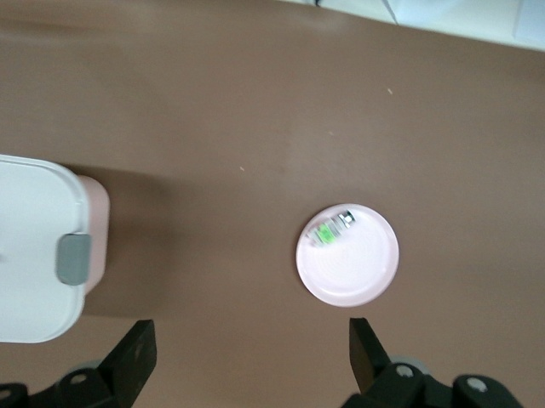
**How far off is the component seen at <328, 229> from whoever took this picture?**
Approximately 56.6 centimetres.

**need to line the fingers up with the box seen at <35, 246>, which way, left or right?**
It's left for the box seen at <35, 246>.

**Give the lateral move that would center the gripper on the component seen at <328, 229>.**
For the component seen at <328, 229>: 10.7 centimetres right.

